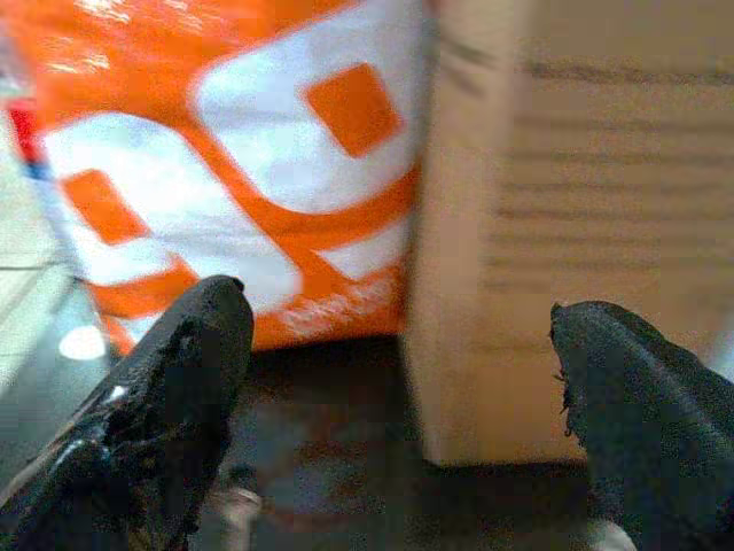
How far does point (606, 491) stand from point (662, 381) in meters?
0.02

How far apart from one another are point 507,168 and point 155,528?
0.18 metres

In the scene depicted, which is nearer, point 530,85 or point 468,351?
point 530,85

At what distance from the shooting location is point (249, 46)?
27.5cm

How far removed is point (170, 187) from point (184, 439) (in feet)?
0.95

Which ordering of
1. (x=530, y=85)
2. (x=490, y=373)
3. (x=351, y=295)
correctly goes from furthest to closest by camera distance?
(x=351, y=295) → (x=490, y=373) → (x=530, y=85)

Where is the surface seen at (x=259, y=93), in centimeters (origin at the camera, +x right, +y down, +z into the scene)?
(-6.6, -10.9, 28.9)

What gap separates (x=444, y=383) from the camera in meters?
0.30

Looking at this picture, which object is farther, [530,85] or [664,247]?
[664,247]

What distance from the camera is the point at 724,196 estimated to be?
213 millimetres

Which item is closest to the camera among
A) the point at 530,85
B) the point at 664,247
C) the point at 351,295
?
the point at 530,85

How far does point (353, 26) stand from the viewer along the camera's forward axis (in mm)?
281

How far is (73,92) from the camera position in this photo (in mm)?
301

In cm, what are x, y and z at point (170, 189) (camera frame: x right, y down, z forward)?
(-13.7, -5.5, 32.3)

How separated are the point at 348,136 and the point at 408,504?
25.2 centimetres

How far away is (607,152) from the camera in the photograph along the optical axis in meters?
0.20

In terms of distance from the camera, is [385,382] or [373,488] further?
[385,382]

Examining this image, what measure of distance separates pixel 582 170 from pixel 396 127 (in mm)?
154

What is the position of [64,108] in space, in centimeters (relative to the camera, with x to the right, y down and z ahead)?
(-20.1, -10.7, 30.9)

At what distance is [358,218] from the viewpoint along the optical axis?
347 millimetres

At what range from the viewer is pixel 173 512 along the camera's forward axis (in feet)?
0.21

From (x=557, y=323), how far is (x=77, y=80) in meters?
0.33

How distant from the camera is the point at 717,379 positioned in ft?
0.22
